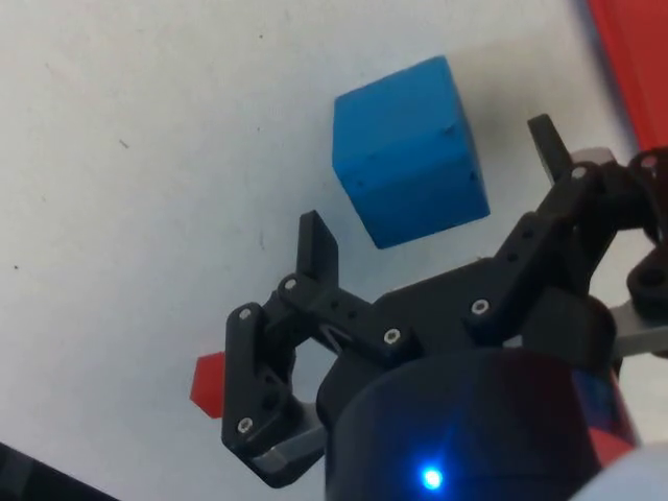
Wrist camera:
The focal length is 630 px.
Q: Compute the depth of the block at 409,148 in camera coordinates. Give it in cm. No need to be exact.
A: About 23 cm
Q: How far do you reckon the surface at 23,148 is from the block at 409,148 in cm? No need to be exact.
A: About 18 cm
Q: Any idea how far the surface at 163,231 is from the surface at 217,159 in cm? No need to be exact.
A: About 6 cm
